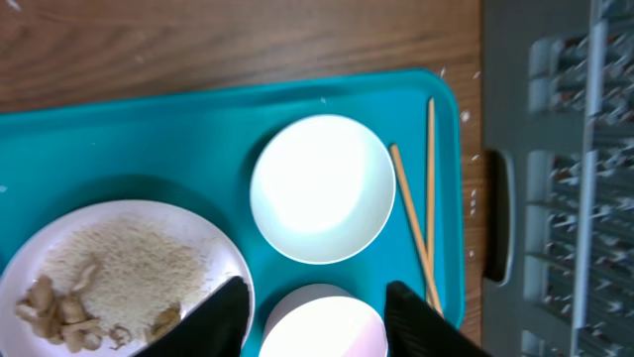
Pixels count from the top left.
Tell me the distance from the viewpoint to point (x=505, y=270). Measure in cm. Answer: About 34.2 cm.
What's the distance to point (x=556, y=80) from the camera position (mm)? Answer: About 263 mm.
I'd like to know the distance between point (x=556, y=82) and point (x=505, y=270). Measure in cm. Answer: About 19.4 cm.
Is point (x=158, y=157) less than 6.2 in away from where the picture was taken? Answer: No.
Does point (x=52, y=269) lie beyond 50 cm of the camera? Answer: No.
